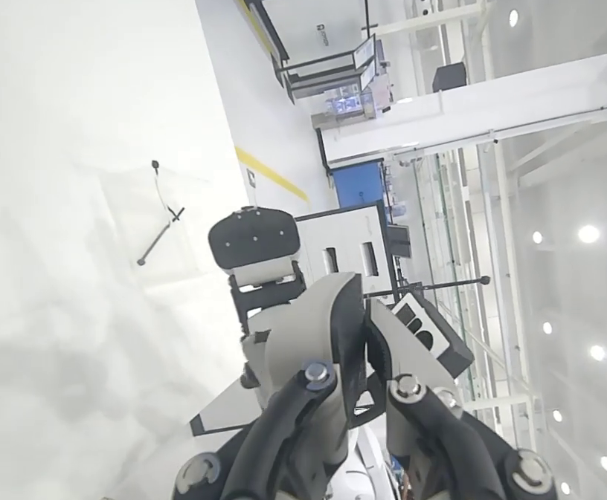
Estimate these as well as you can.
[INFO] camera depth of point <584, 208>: 316 cm
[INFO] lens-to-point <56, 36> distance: 30 cm
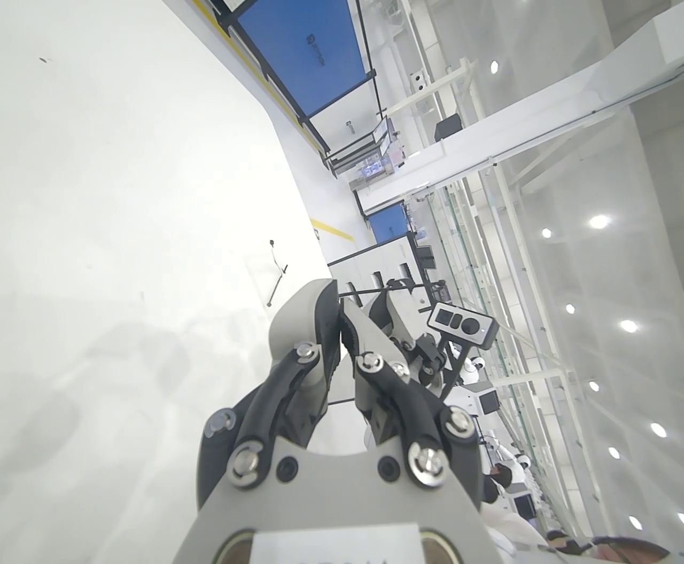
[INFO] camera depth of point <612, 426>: 333 cm
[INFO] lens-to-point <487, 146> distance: 289 cm
